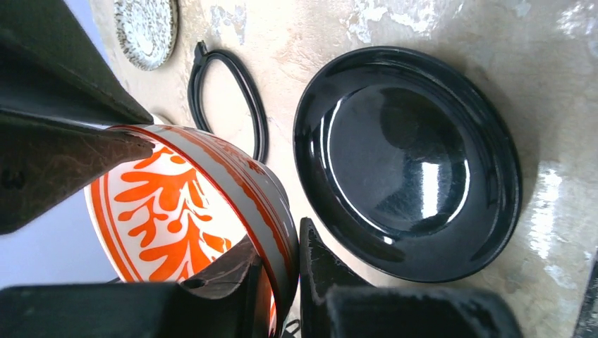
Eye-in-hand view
Suppose the fingers open to 0.28 m. Is the black plate @ column 407, row 163 too wide to slip between them? Reply YES or NO.
Answer:
NO
What camera-frame translation would place the black plate @ column 407, row 163 exactly where the bowl @ column 177, row 203 is (left/right, up/down, forward/back)? Report lengths in meters.
Answer:
0.134 left / 0.023 down / 0.017 back
